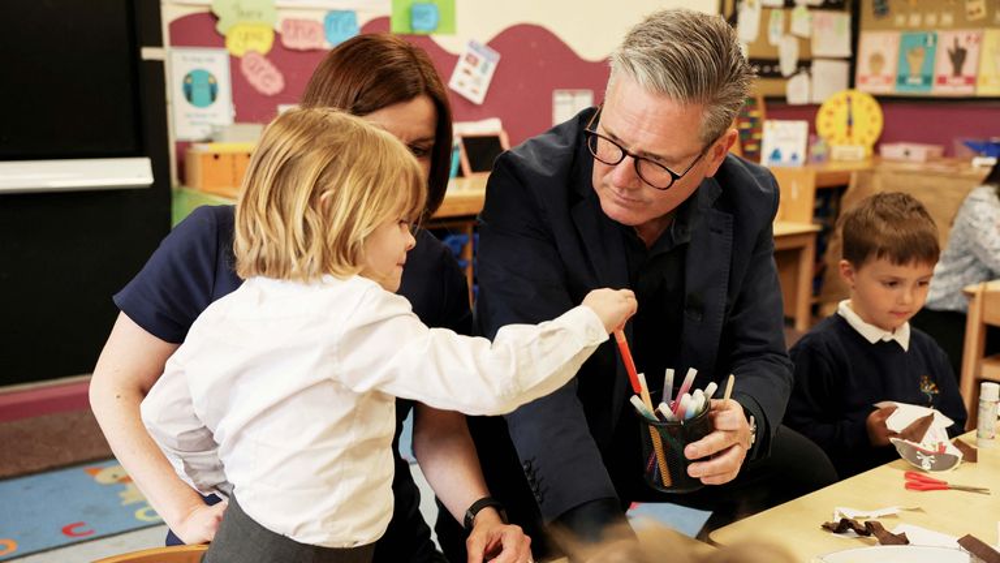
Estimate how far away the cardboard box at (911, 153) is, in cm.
553.1
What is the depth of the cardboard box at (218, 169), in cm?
354.3
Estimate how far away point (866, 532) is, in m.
1.324
